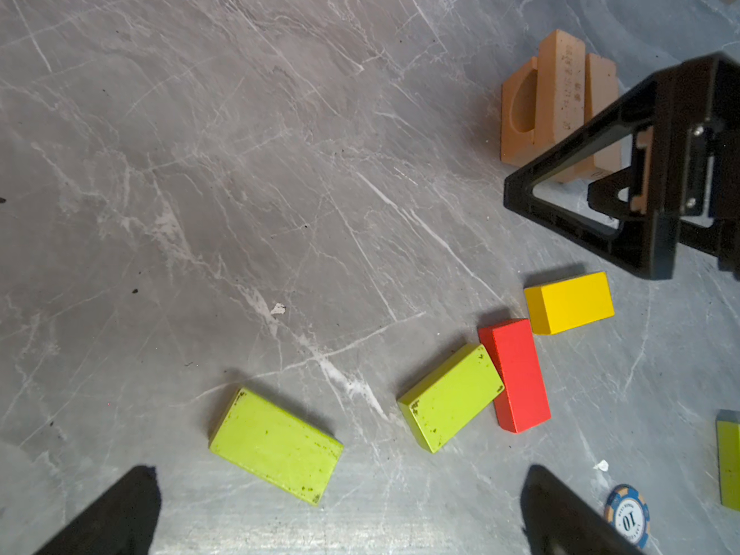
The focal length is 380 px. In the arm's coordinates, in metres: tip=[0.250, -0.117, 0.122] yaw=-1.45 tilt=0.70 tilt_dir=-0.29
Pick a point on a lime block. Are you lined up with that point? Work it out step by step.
Lime block: pixel (276, 445)
Going straight down, the gripper lands at: (272, 417)
Offset right in the image ~ 0.003 m
Offset up in the image ~ -0.012 m
Image right, in the arm's axes = (cos(yaw), sin(yaw)) = (cos(-1.45), sin(-1.45)) = (0.121, -0.993)
Image up, in the arm's axes = (-sin(yaw), cos(yaw)) = (0.993, 0.121)
Move = offset right * image right + offset up * image up = 0.003 * (0.121, -0.993) + (-0.012) * (0.993, 0.121) = (-0.012, -0.004) m
Goal = tip + move = (0.250, -0.117) + (-0.012, -0.004) = (0.238, -0.121) m
Distance to move = sqrt((-0.012)**2 + (-0.004)**2) = 0.013 m
Lined up (within 0.02 m)? 0.013 < 0.02, so yes
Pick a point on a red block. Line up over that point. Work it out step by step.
Red block: pixel (517, 375)
Going straight down, the gripper lands at: (272, 417)
Offset right in the image ~ 0.150 m
Offset up in the image ~ 0.014 m
Image right, in the arm's axes = (cos(yaw), sin(yaw)) = (cos(-1.45), sin(-1.45)) = (0.121, -0.993)
Image up, in the arm's axes = (-sin(yaw), cos(yaw)) = (0.993, 0.121)
Move = offset right * image right + offset up * image up = 0.150 * (0.121, -0.993) + 0.014 * (0.993, 0.121) = (0.032, -0.147) m
Goal = tip + move = (0.250, -0.117) + (0.032, -0.147) = (0.282, -0.264) m
Distance to move = sqrt(0.032**2 + (-0.147)**2) = 0.150 m
Lined up already (within 0.02 m)? 0.150 >= 0.02, so no
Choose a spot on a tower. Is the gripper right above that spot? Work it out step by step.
Tower: pixel (560, 111)
Going straight down, the gripper lands at: (272, 417)
Offset right in the image ~ 0.166 m
Offset up in the image ~ 0.163 m
Image right, in the arm's axes = (cos(yaw), sin(yaw)) = (cos(-1.45), sin(-1.45)) = (0.121, -0.993)
Image up, in the arm's axes = (-sin(yaw), cos(yaw)) = (0.993, 0.121)
Move = offset right * image right + offset up * image up = 0.166 * (0.121, -0.993) + 0.163 * (0.993, 0.121) = (0.182, -0.145) m
Goal = tip + move = (0.250, -0.117) + (0.182, -0.145) = (0.432, -0.262) m
Distance to move = sqrt(0.182**2 + (-0.145)**2) = 0.233 m
Lined up (within 0.02 m)? 0.233 >= 0.02, so no
